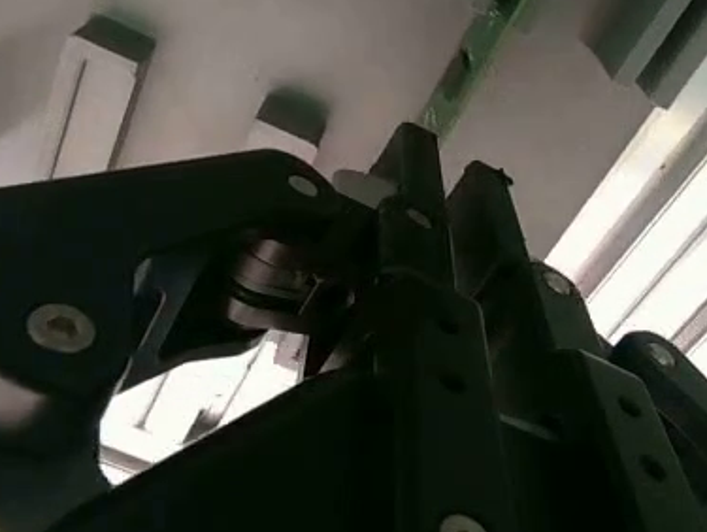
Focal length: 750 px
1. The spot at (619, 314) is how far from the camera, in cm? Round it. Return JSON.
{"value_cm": 23}
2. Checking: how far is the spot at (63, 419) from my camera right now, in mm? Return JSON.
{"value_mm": 71}
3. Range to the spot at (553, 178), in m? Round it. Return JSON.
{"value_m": 0.20}
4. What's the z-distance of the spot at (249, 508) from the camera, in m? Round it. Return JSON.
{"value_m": 0.07}
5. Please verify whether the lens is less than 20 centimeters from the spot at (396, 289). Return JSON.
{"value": true}
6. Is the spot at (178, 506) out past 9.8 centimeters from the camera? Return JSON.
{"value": false}
